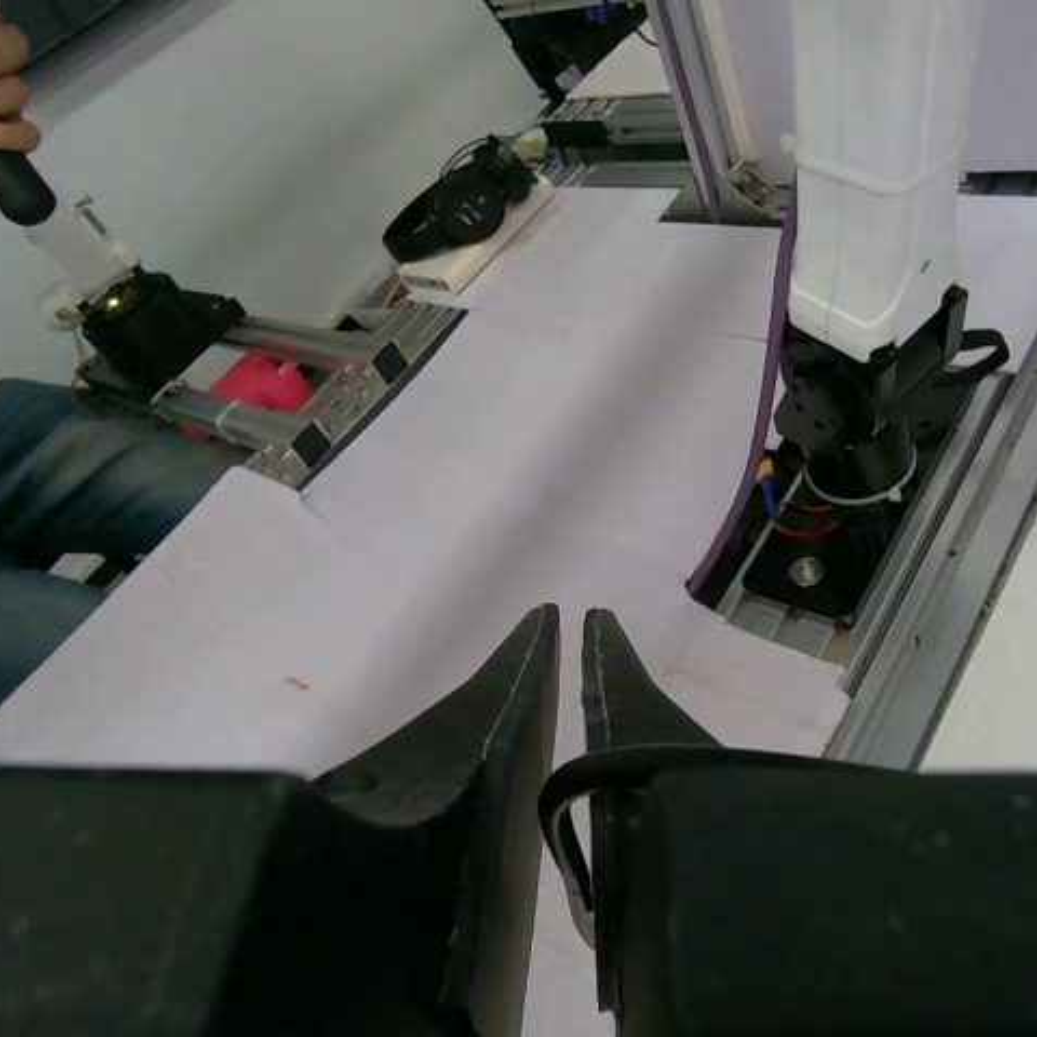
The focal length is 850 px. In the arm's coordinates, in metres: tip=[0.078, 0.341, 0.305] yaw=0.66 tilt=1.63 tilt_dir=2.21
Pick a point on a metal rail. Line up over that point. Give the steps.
Metal rail: at (964, 573)
Going straight down, the gripper lands at: (806, 1017)
Offset right in the image ≈ 0.117 m
Offset up in the image ≈ 0.208 m
Image right, in the arm's axes = (cos(yaw), sin(yaw)) = (cos(0.66), sin(0.66)) = (0.790, 0.613)
Image up, in the arm's axes = (-sin(yaw), cos(yaw)) = (-0.613, 0.790)
Move = offset right * image right + offset up * image up = 0.117 * (0.790, 0.613) + 0.208 * (-0.613, 0.790) = (-0.035, 0.236) m
New position = tip + move = (0.078, 0.341) + (-0.035, 0.236) = (0.043, 0.577) m
Length of the move = sqrt((-0.035)^2 + 0.236^2) = 0.239 m
Already lined up (within 0.02 m)? 0.239 >= 0.02, so no
